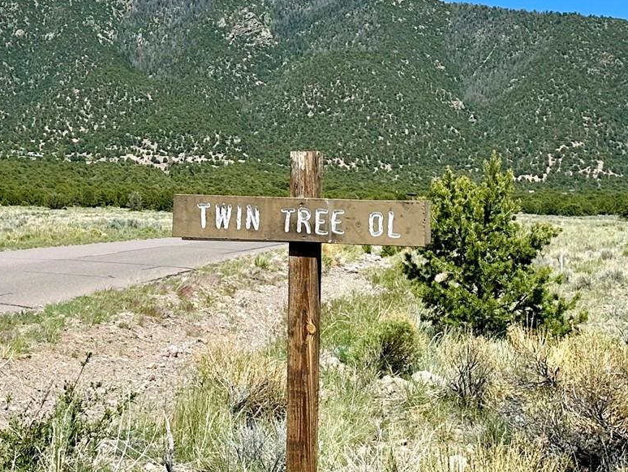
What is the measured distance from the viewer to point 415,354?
875 centimetres

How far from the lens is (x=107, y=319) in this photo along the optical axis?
10384 millimetres

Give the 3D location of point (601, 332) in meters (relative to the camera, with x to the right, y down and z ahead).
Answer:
(3.08, 1.04, 8.84)

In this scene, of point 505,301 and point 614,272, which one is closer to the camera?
point 505,301

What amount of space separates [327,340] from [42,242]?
590 inches

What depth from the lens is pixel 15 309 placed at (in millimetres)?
10743

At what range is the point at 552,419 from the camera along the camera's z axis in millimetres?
5942

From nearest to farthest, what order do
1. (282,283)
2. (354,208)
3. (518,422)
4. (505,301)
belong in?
(354,208) → (518,422) → (505,301) → (282,283)

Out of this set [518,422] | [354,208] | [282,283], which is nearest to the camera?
[354,208]

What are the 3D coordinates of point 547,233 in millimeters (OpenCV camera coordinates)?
(2722, -40, 9495)

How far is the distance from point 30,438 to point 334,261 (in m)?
15.7

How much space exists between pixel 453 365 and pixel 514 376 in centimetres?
73

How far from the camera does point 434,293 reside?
10097mm

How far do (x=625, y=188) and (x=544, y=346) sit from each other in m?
77.2

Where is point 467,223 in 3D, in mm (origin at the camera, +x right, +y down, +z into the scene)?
(1849, -168, 9701)

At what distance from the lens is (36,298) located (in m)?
11.8

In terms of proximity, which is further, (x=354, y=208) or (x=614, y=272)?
(x=614, y=272)

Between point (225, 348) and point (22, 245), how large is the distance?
644 inches

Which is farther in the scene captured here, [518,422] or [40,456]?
[518,422]

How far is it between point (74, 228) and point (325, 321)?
61.6 feet

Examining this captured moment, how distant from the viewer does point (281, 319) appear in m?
11.8

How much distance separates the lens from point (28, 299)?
461 inches

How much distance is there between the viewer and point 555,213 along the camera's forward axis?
58.3 metres
